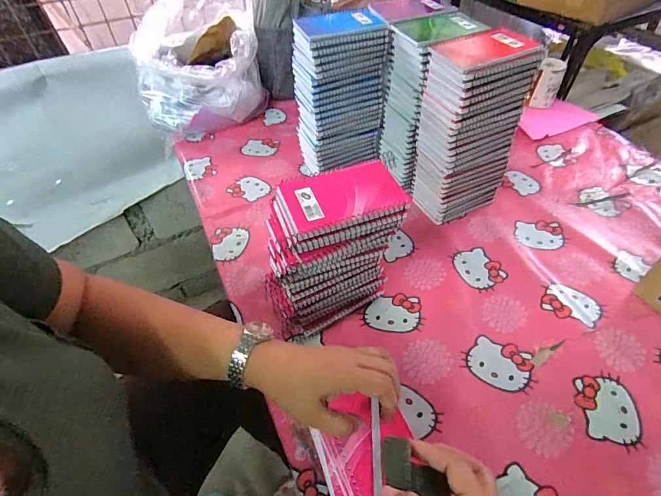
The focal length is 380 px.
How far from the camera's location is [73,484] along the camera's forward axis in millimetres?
231

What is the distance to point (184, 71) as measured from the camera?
32.91 inches

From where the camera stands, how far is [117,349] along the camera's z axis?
36.2 cm

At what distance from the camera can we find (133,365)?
36.8cm

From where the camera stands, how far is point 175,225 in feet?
4.07

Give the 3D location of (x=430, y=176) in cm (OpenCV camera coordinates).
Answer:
(16.9, -12.1, 65.0)

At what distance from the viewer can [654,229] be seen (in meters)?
0.67

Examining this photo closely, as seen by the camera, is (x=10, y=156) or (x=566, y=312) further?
(x=10, y=156)

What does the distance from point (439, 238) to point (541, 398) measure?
0.948 feet

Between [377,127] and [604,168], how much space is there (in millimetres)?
488

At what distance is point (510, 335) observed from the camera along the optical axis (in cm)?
55.0

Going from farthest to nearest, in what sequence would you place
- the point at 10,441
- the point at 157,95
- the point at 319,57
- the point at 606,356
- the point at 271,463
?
the point at 271,463
the point at 157,95
the point at 319,57
the point at 606,356
the point at 10,441

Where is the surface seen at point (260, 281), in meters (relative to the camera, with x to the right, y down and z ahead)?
(-0.114, 0.054, 0.628)

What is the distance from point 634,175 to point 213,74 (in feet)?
2.96

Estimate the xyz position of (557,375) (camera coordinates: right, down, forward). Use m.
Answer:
(0.299, 0.168, 0.507)

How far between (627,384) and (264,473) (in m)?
0.87

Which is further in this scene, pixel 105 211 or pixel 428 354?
pixel 105 211

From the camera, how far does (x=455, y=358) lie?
0.53 m

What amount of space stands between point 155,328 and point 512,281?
1.705 ft

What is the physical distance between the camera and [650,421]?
0.47m

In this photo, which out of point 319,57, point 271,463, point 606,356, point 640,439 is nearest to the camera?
point 640,439

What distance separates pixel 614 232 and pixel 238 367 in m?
0.68

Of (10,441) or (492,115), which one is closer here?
(10,441)
